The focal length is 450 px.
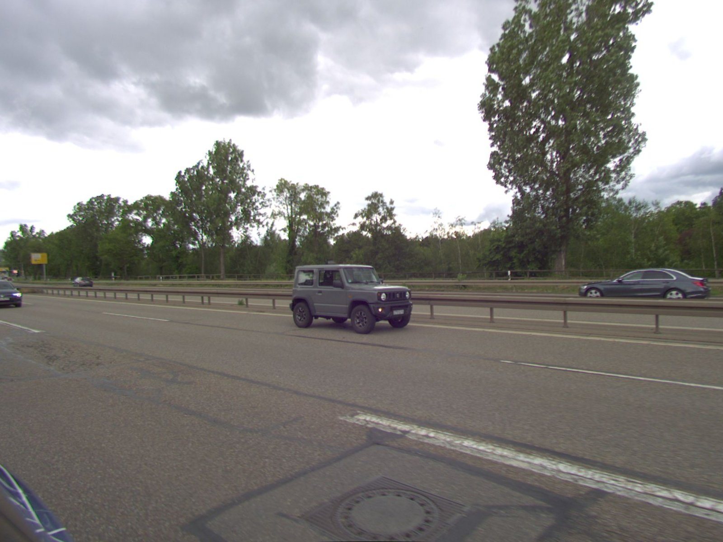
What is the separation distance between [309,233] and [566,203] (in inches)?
1244

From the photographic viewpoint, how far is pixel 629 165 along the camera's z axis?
3275 centimetres

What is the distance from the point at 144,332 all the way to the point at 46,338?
83.6 inches

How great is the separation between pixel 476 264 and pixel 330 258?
1894cm

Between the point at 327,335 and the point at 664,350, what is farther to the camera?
the point at 327,335

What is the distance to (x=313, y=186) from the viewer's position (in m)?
52.3

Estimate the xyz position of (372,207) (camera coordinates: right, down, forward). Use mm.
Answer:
(1142, -6441, 46945)

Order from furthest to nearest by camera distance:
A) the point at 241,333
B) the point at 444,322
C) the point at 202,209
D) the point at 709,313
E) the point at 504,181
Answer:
the point at 202,209
the point at 504,181
the point at 444,322
the point at 241,333
the point at 709,313

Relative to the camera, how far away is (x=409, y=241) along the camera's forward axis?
46.7m

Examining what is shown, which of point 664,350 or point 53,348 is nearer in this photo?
point 664,350

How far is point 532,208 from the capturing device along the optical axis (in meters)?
32.3

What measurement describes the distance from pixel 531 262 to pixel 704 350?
88.9 ft

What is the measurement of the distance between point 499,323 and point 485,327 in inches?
31.0

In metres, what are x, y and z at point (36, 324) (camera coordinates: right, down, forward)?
(-10.56, 1.67, 15.07)

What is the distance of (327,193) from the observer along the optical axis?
5182cm

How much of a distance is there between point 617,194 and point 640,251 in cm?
589

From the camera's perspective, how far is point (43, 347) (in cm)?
981

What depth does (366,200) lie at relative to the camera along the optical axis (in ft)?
153

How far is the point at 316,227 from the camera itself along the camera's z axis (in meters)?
51.1

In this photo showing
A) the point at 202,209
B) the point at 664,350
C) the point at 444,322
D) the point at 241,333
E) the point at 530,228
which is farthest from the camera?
the point at 202,209

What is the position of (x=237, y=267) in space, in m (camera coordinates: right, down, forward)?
(-19.50, -0.59, 71.62)

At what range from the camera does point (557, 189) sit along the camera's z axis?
31.6 m

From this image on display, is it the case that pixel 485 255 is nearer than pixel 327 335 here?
No
